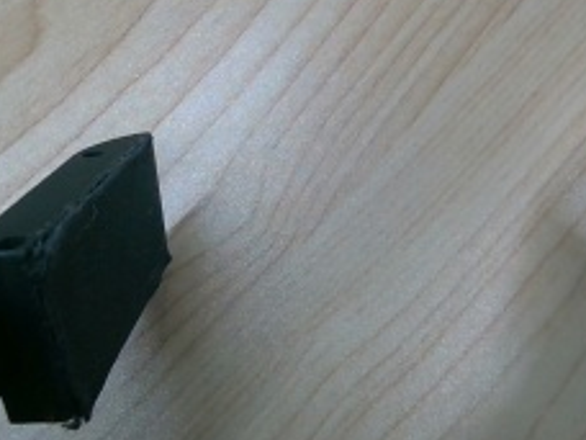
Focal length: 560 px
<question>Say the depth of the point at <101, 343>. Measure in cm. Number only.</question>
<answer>8.5</answer>
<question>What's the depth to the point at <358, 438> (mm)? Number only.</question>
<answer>121</answer>
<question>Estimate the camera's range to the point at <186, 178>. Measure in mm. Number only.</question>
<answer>139</answer>
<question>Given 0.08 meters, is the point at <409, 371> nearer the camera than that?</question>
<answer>Nope</answer>
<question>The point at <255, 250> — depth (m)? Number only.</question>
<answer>0.134</answer>
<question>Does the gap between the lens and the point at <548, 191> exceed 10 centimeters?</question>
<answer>Yep</answer>
